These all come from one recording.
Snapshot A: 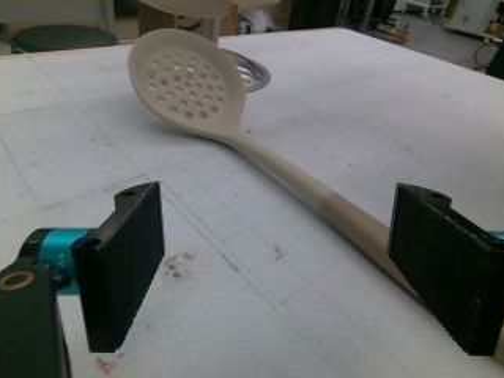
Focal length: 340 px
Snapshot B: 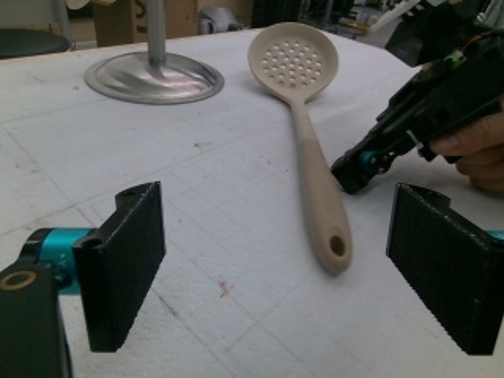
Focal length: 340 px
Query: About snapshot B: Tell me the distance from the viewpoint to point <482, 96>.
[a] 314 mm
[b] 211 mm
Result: b
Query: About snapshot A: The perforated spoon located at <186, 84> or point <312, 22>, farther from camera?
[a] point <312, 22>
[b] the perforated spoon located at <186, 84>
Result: a
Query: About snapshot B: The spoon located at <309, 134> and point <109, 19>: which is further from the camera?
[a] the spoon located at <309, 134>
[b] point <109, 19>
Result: b
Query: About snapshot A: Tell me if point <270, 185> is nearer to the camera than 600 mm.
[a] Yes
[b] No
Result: a
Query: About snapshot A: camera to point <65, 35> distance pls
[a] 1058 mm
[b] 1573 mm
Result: a
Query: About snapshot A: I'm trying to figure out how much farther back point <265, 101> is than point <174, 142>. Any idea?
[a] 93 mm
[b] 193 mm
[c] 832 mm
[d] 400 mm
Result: a
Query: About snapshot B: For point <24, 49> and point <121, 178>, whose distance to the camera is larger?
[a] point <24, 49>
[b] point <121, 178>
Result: a
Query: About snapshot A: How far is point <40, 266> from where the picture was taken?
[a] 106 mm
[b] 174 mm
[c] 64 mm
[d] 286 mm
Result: c
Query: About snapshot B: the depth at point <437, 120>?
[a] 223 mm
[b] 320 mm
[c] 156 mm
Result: a
